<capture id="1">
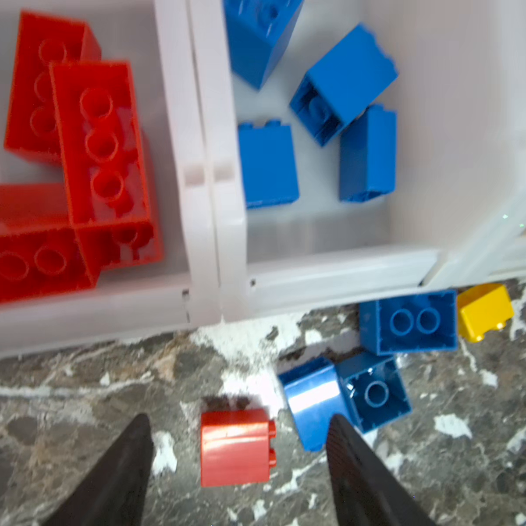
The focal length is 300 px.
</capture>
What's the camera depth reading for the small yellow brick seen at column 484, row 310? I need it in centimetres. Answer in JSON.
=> {"answer_cm": 17.6}
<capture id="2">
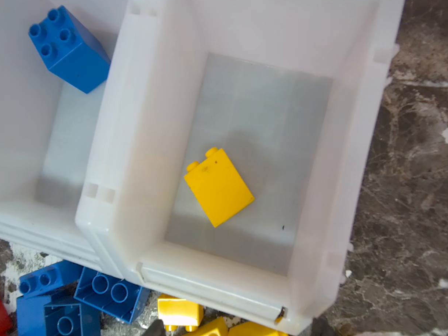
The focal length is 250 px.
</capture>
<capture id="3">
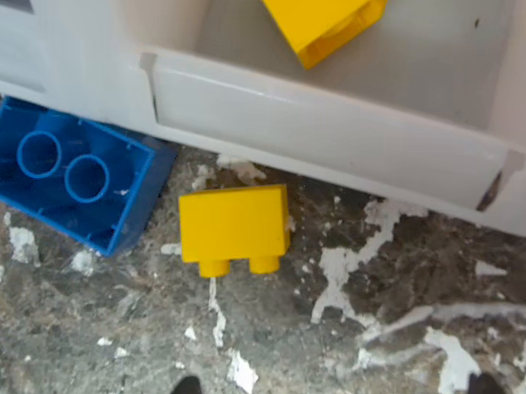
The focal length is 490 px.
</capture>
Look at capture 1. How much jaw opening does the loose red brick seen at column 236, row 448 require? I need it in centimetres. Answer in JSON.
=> {"answer_cm": 3.9}
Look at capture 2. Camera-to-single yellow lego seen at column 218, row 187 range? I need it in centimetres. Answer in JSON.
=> {"answer_cm": 16.2}
